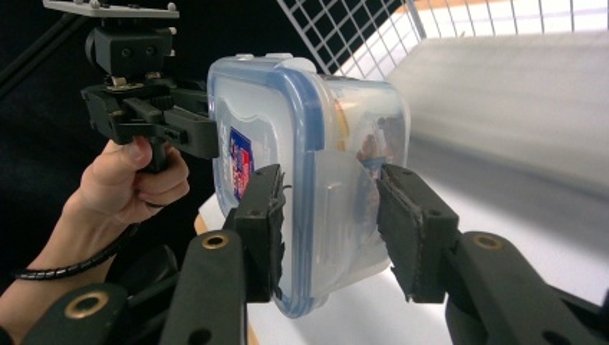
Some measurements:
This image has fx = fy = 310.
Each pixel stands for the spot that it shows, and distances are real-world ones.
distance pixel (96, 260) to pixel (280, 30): 39 inches.
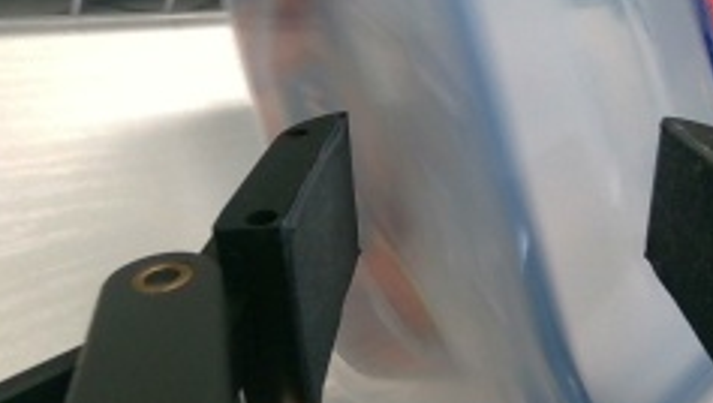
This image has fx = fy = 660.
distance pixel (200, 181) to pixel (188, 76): 4 inches.
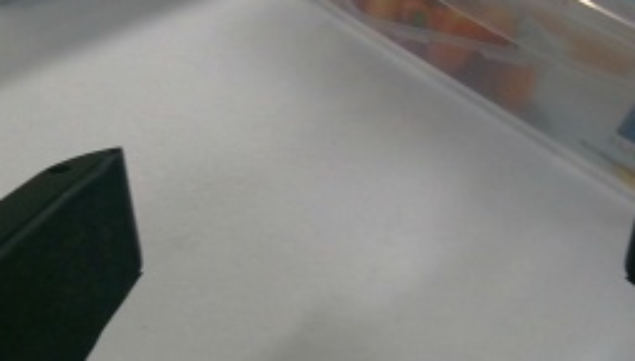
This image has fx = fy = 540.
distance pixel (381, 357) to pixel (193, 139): 4 inches.
